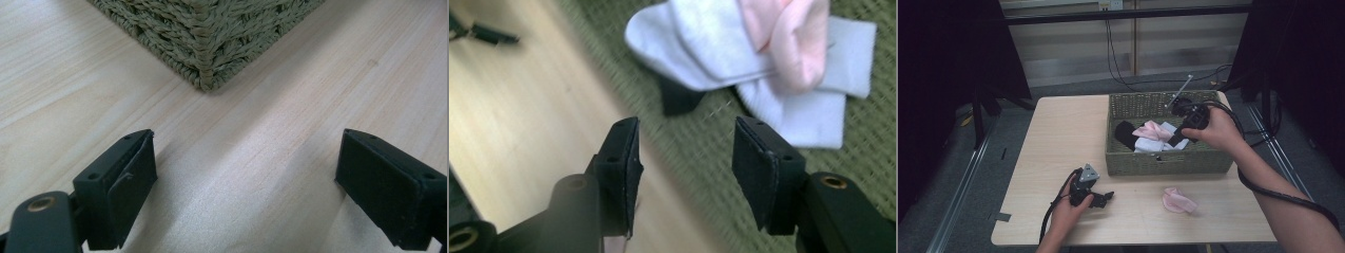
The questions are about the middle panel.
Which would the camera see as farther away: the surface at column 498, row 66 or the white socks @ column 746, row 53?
The surface at column 498, row 66 is deeper.

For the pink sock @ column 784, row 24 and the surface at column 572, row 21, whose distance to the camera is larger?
The farther one is the surface at column 572, row 21.

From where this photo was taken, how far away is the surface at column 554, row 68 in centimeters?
I'd estimate 27.1 cm.

